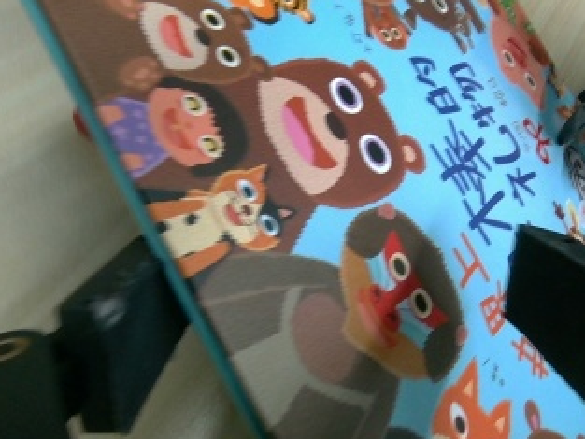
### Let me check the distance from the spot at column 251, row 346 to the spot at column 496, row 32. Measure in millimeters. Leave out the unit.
200

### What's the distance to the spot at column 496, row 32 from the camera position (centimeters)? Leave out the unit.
19.7

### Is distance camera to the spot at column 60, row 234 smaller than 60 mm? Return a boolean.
false

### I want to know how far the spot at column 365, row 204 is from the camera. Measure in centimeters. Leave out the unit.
9.6

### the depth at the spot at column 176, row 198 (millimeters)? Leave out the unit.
79

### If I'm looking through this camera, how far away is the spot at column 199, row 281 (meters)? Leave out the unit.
0.069

